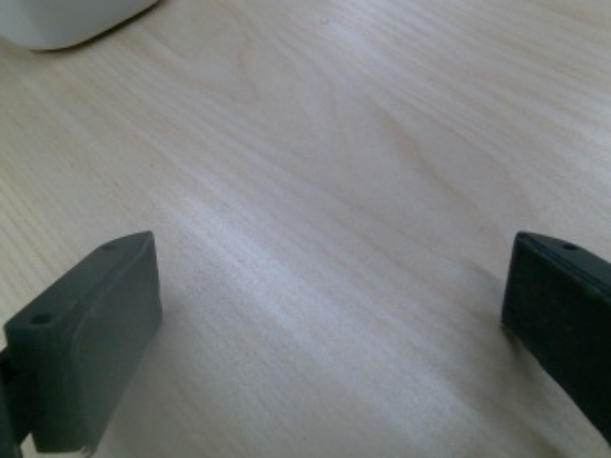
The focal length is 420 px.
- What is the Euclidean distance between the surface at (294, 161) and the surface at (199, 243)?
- 4.6 cm
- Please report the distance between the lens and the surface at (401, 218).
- 14.2 cm
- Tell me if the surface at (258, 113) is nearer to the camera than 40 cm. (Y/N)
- Y
